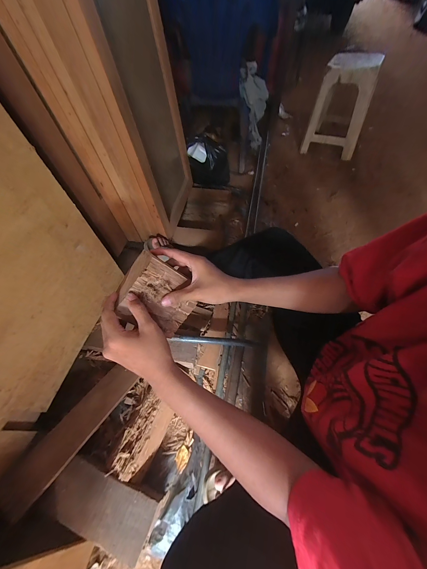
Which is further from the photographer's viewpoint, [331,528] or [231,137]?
[231,137]

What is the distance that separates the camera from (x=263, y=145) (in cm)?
156.6

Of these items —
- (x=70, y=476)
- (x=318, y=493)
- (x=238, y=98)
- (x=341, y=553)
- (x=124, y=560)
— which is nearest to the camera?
(x=341, y=553)

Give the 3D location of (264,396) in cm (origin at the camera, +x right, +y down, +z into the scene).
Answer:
(17.1, 37.6, 71.7)

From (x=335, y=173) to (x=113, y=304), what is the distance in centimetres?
174.8

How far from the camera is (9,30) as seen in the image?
48.6cm

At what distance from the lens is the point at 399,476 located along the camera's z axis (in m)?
0.20

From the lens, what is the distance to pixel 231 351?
797 mm

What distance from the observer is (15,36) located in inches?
19.51

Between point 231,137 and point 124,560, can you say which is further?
point 231,137

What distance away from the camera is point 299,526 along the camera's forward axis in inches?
9.37

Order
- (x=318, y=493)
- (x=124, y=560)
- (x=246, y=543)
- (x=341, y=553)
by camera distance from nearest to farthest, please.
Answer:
(x=341, y=553), (x=318, y=493), (x=246, y=543), (x=124, y=560)

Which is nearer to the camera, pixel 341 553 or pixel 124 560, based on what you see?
pixel 341 553

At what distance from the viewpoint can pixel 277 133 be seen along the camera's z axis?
1.67 metres

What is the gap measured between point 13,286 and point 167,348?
0.47 meters

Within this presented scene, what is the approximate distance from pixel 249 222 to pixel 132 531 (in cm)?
126.3

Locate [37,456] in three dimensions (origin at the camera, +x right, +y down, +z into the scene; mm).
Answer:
(-472, 462, 573)

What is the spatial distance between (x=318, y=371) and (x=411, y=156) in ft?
5.58

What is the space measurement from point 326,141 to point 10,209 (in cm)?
175.0

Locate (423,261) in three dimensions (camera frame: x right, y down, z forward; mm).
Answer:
(229, -25, 232)

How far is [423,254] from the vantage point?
9.20 inches

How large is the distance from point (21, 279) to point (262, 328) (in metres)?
0.77

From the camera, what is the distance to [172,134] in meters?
1.07
